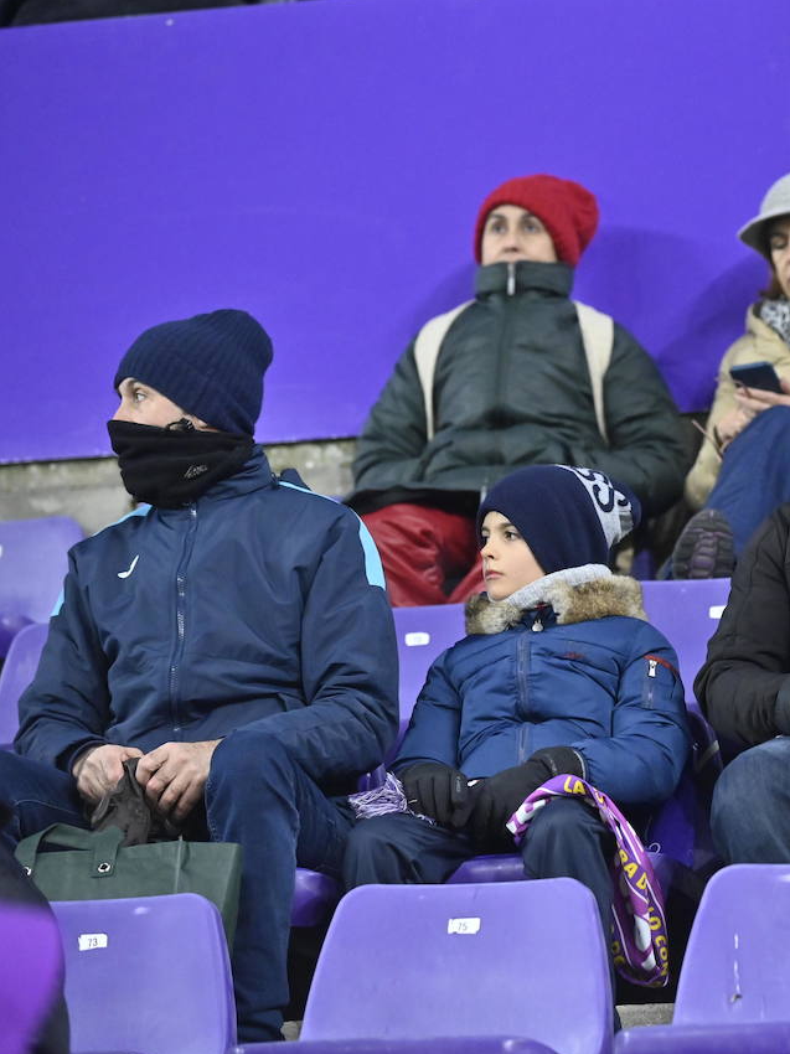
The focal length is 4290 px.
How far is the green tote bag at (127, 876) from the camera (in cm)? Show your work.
Edges: (18, 843), (240, 896)
True size ≈ 33.3 cm
Apparent size = √((240 − 18)² + (896 − 843)²) = 228 px
Depth = focal length × true size ÷ apparent size = 4290 × 33.3 ÷ 228 = 626.6 cm
